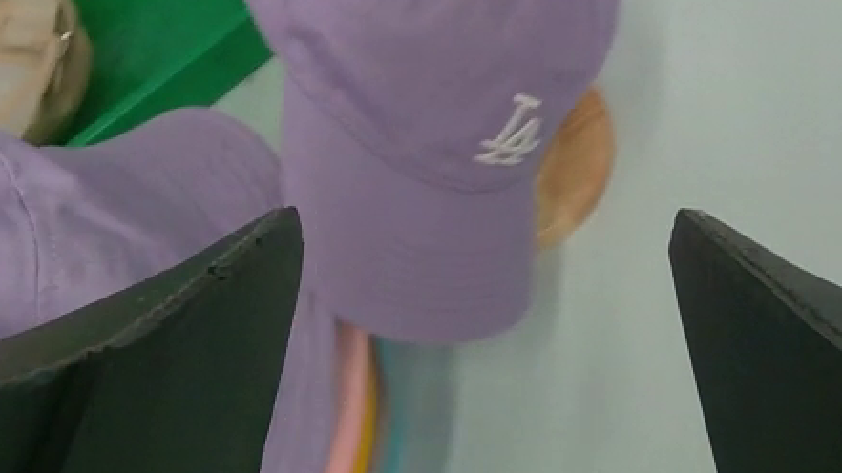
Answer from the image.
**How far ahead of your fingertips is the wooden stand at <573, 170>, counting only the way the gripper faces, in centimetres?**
Approximately 19.5 centimetres.

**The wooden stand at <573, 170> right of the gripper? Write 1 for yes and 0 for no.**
1

